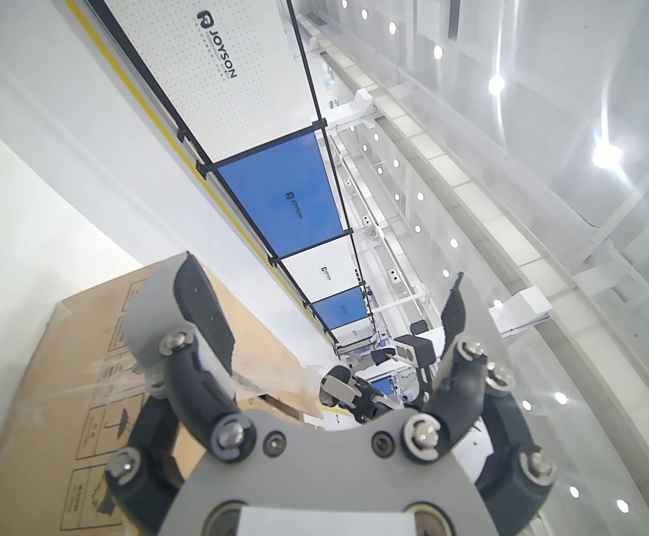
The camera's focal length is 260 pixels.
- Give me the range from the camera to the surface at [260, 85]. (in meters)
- 1.82 m
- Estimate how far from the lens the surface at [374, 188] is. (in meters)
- 8.74 m
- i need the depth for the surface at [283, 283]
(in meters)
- 3.51 m
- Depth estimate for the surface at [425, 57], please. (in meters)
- 6.01 m
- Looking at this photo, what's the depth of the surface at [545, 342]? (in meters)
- 5.17 m
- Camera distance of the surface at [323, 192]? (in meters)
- 2.65 m
